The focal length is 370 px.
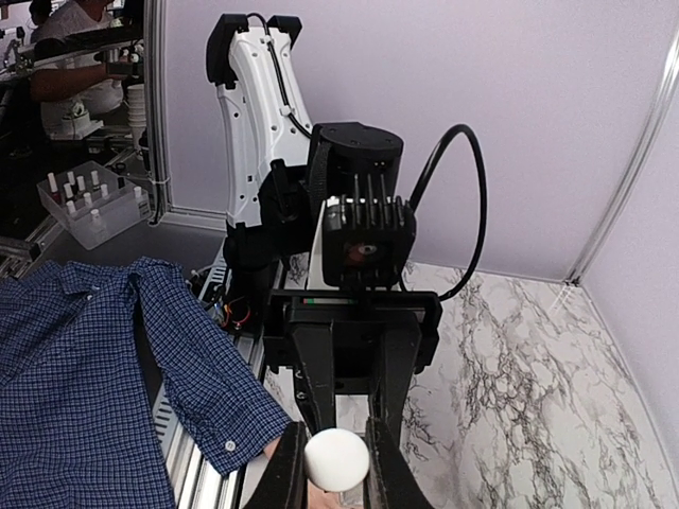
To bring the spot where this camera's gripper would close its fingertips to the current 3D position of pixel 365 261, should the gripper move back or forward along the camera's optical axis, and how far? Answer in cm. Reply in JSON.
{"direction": "forward", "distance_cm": 5.6}

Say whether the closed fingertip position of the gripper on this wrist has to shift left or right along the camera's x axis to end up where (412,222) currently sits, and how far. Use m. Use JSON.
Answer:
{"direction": "right", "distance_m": 0.029}

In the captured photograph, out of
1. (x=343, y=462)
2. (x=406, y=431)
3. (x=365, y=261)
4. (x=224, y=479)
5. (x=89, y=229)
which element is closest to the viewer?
(x=343, y=462)

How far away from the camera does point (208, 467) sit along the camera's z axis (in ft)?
1.18

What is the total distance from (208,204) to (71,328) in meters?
0.43

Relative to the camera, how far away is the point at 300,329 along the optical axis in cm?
17.6

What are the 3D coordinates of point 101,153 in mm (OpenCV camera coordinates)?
(-754, -321, 1011)

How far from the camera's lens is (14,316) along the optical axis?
15.92 inches

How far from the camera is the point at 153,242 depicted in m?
0.67

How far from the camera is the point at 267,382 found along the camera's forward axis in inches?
18.55

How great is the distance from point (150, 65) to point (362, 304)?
25.13 inches

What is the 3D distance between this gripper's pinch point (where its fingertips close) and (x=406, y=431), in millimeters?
402

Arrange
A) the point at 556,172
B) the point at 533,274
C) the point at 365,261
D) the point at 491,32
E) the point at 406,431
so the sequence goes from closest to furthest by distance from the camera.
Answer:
the point at 365,261, the point at 406,431, the point at 491,32, the point at 556,172, the point at 533,274

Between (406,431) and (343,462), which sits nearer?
(343,462)

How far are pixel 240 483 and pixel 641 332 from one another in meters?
0.79

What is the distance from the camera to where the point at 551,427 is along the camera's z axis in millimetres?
448

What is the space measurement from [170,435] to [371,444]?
41.1 cm

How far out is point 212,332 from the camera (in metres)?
0.46

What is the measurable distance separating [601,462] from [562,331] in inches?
11.40

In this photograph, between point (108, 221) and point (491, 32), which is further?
point (108, 221)

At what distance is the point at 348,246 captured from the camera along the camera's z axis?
14.1 centimetres

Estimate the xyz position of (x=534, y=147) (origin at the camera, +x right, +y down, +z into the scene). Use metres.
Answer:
(0.416, -0.210, 0.648)

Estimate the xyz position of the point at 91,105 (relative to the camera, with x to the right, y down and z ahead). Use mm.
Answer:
(-846, -515, 1033)

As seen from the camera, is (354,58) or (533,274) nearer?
(354,58)

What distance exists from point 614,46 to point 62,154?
1.58m

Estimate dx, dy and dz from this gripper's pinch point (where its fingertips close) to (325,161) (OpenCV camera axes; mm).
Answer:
(-4, -107, 129)

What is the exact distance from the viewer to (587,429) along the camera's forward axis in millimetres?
444
